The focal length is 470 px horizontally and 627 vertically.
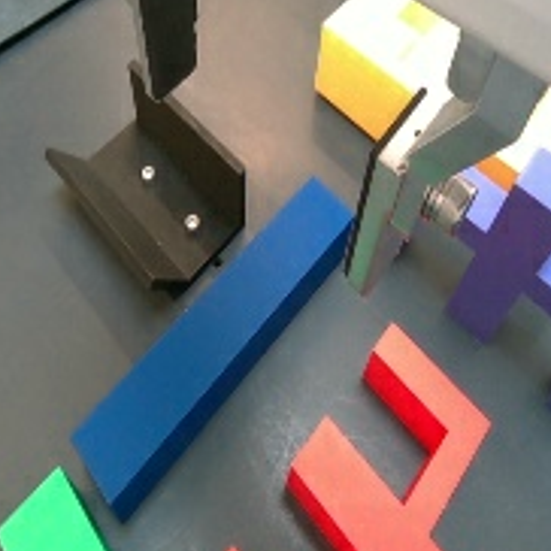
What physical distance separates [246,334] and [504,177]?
0.202 m

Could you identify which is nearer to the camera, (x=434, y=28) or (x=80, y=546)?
(x=80, y=546)

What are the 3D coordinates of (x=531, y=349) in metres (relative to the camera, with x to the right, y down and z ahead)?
(0.172, 0.037, 0.334)

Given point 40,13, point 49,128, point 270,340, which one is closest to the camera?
point 270,340

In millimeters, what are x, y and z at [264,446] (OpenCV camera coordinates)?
(-7, 78, 291)

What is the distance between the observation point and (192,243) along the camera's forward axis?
339 millimetres

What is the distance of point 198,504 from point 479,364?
195 mm

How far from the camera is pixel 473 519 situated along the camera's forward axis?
286mm

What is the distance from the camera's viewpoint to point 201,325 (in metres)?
0.279

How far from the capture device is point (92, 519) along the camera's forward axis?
247 millimetres

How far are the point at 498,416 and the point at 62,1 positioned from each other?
0.459 m

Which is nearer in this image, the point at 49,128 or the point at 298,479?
the point at 298,479

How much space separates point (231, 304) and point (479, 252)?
151 millimetres

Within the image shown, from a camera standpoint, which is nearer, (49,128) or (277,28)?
(49,128)

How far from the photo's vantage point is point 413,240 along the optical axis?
36.4 cm

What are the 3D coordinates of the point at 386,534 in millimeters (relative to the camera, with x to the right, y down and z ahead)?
(56, 99, 249)

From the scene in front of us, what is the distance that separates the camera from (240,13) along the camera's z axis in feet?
1.510

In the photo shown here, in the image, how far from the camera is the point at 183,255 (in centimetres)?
33.5

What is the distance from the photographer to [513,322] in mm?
342

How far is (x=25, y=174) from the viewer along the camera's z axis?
36.1cm

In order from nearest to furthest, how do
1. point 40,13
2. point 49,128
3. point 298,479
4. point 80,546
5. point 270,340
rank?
point 80,546
point 298,479
point 270,340
point 49,128
point 40,13

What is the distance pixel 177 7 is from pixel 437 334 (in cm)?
25.1

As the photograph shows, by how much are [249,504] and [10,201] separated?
0.249 metres
